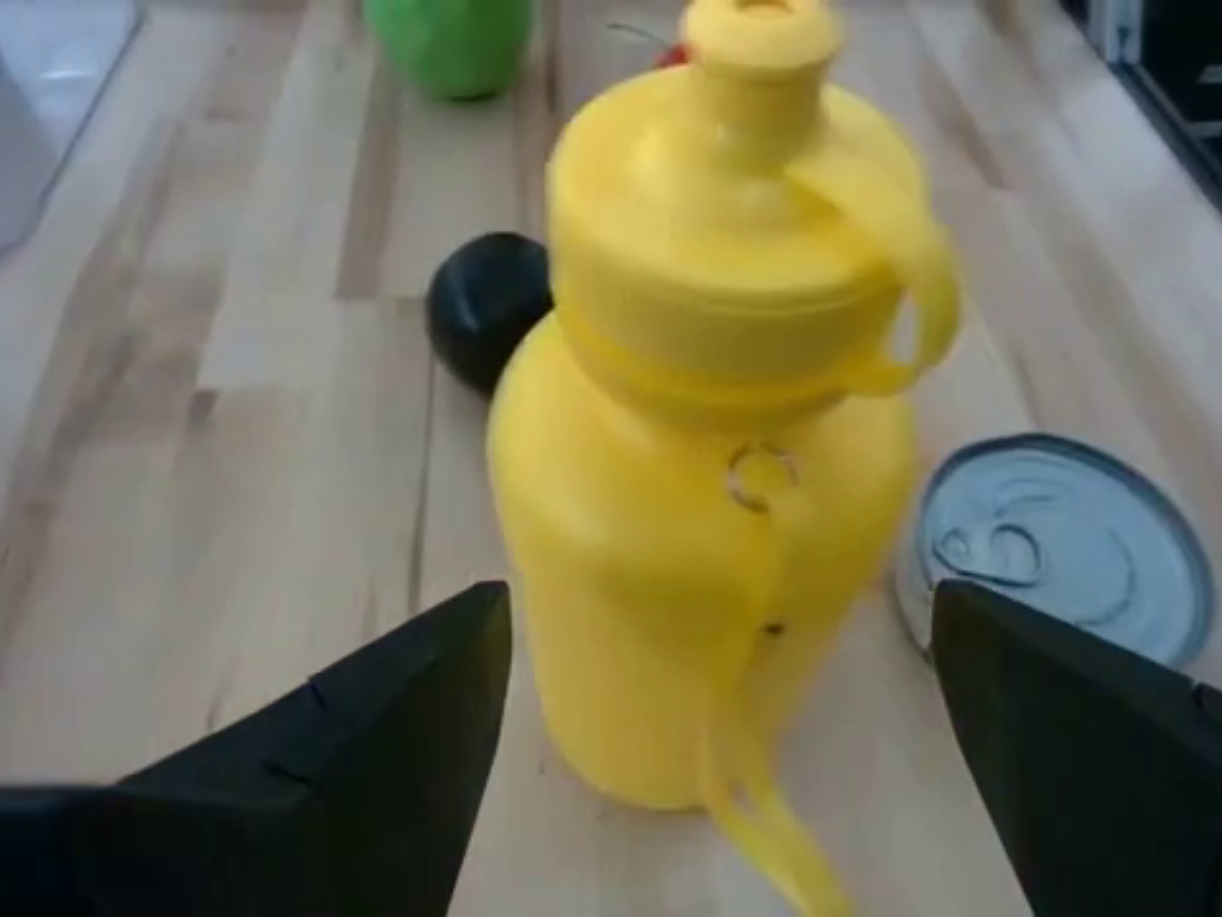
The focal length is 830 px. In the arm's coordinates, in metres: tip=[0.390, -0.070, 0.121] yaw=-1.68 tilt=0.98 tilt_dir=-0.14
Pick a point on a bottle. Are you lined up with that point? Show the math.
Bottle: pixel (698, 485)
Where the gripper would land if it went straight down: (669, 839)
Offset right in the image ≈ -0.004 m
Offset up in the image ≈ 0.017 m
Image right, in the arm's axes = (cos(yaw), sin(yaw)) = (cos(-1.68), sin(-1.68)) = (-0.109, -0.994)
Image up, in the arm's axes = (-sin(yaw), cos(yaw)) = (0.994, -0.109)
Move = offset right × image right + offset up × image up = -0.004 × (-0.109, -0.994) + 0.017 × (0.994, -0.109) = (0.017, 0.002) m
Goal = tip + move = (0.390, -0.070) + (0.017, 0.002) = (0.407, -0.068) m
Length of the move = √(0.017² + 0.002²) = 0.017 m
Lined up (within 0.02 m)? 0.017 < 0.02, so yes
